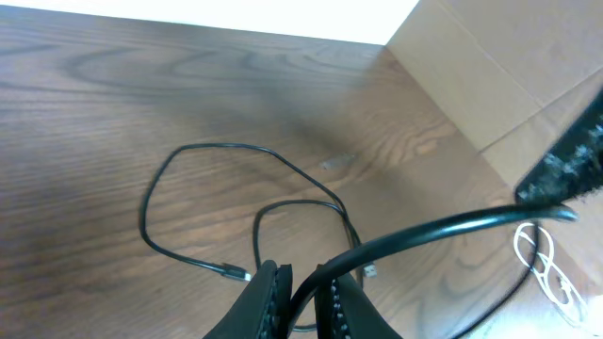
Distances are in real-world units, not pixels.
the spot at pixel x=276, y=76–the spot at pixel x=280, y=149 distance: 166 mm.
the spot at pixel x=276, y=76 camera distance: 528 mm.
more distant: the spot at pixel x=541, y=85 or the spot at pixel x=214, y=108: The spot at pixel x=541, y=85.
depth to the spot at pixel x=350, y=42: 791 mm.
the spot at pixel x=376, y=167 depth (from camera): 522 mm.
